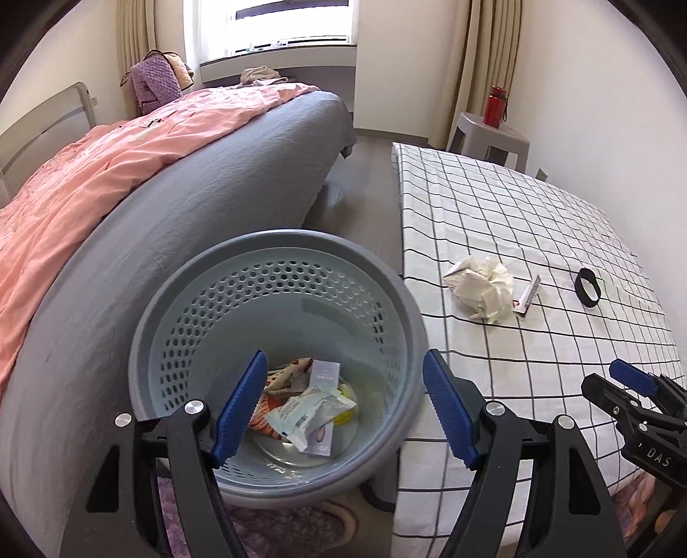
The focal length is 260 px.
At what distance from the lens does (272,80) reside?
1506mm

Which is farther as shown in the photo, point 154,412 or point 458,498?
point 154,412

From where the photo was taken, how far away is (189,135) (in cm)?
39.6

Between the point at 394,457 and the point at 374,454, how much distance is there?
36 millimetres

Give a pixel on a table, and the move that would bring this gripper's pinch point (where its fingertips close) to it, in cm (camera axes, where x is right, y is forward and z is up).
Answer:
(515,223), offset (28.4, 23.2, 14.9)

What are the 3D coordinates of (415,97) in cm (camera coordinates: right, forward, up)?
(50.8, 145.9, 139.9)

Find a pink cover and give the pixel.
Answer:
[99, 163]

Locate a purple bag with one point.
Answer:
(155, 84)

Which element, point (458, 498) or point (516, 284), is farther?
point (516, 284)

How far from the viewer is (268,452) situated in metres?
0.33

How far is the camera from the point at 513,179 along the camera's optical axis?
485 millimetres

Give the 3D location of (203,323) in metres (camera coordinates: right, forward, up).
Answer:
(-0.173, 0.289, -0.037)

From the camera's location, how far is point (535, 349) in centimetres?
22.1

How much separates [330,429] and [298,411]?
59mm

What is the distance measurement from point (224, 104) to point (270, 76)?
1.63 m

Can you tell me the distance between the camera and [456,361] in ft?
0.68

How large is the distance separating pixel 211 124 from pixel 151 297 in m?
0.45

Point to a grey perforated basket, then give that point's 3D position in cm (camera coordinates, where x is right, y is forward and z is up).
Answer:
[275, 300], at (-9.2, 34.3, -1.0)

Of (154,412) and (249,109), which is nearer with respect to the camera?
(154,412)

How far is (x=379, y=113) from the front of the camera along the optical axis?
1632 millimetres

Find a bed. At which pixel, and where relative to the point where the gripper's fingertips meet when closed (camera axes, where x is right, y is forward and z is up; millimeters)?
[180,206], offset (-235, 181, 159)

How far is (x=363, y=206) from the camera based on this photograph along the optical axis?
1189 mm
